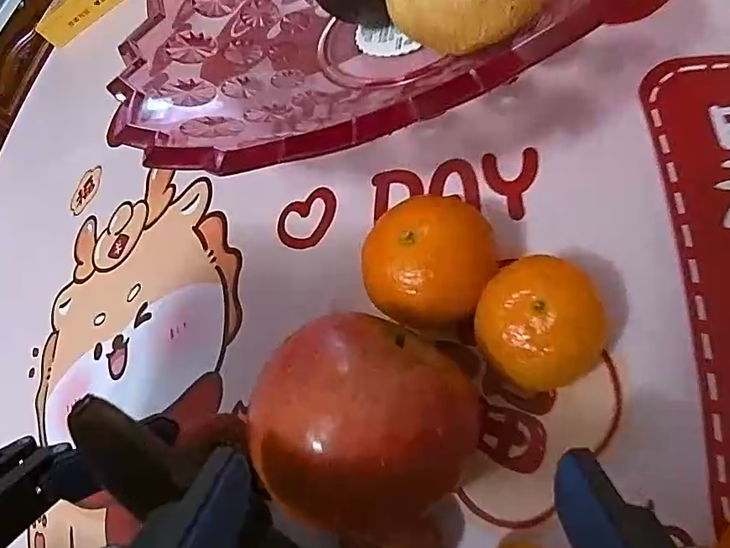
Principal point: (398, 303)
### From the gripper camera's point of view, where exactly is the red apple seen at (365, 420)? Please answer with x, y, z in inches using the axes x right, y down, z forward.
(-0.3, 1.0, 4.7)

